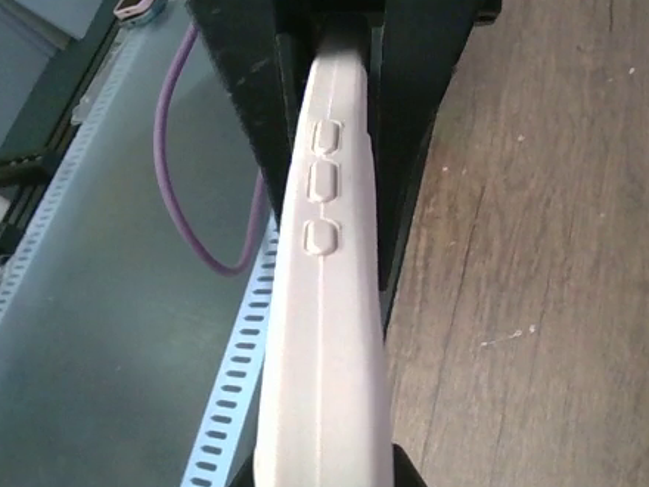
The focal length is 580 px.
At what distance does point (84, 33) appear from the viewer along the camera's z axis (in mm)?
3312

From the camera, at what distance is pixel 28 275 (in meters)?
0.640

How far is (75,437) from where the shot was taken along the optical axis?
1.539ft

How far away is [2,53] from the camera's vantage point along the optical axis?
3111 millimetres

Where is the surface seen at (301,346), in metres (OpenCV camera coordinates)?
(-0.003, 0.012, 0.064)

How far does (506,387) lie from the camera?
0.313 m

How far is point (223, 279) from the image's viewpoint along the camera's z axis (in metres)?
0.475

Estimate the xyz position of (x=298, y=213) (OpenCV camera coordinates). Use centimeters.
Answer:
(-0.3, -0.4, 7.8)

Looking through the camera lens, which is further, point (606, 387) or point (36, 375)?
point (36, 375)

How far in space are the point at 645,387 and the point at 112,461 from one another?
0.370 m

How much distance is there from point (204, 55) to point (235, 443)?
0.472 metres

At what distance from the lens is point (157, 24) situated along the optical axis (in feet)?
2.598

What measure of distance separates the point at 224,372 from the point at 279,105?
0.323 metres

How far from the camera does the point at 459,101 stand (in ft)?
1.442

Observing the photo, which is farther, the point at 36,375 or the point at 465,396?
the point at 36,375

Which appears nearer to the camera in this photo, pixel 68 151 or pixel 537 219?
pixel 537 219

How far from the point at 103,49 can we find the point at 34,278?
388mm
